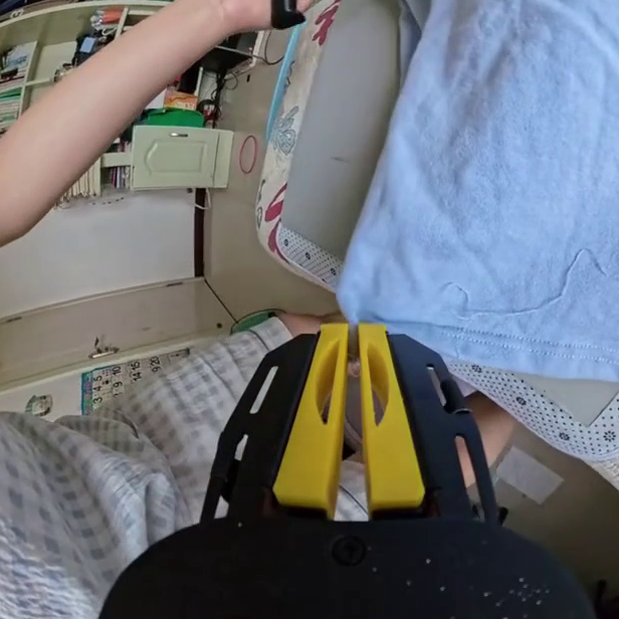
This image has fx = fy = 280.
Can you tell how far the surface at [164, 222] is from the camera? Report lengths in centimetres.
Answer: Depth: 257 cm.
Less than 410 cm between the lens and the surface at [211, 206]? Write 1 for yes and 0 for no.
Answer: 1
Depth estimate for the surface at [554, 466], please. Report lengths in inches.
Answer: Looks like 22 in.
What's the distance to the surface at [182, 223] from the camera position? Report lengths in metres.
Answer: That's 2.69 m.
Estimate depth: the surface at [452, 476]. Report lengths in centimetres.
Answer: It's roughly 5 cm from the lens.
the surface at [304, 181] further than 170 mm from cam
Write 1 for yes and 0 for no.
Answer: 1
